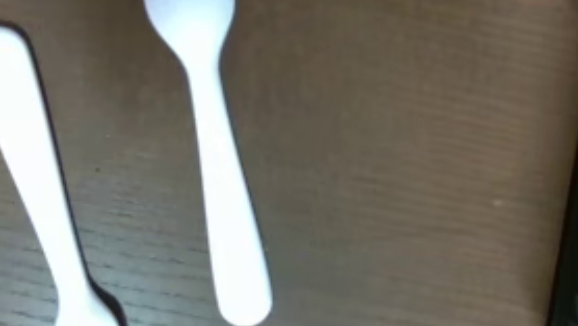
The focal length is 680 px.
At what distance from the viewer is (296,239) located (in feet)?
0.903

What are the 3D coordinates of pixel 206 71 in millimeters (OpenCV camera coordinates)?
(-32, -35, 263)

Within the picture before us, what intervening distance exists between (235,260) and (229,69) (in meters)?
0.076

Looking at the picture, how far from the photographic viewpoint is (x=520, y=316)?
294 mm

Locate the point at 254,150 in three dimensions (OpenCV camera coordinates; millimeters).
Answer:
(-14, -5, 270)

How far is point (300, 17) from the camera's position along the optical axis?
271 mm

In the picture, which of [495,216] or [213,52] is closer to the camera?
[213,52]

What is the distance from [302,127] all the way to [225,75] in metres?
0.037

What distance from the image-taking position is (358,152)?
0.911ft

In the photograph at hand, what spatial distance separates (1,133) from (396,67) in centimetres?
15.6

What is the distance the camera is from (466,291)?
0.949 ft

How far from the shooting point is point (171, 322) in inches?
10.56

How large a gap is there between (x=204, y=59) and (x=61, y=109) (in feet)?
0.191

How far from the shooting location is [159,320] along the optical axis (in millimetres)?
267

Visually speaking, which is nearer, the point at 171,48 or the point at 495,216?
the point at 171,48

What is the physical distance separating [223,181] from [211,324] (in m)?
0.059

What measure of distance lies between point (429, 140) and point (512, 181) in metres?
0.041

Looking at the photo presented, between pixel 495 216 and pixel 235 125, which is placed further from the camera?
pixel 495 216

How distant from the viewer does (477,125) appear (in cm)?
28.6

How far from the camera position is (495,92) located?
0.286 m

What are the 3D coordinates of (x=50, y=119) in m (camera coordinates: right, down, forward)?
(-0.091, -0.017, 0.256)
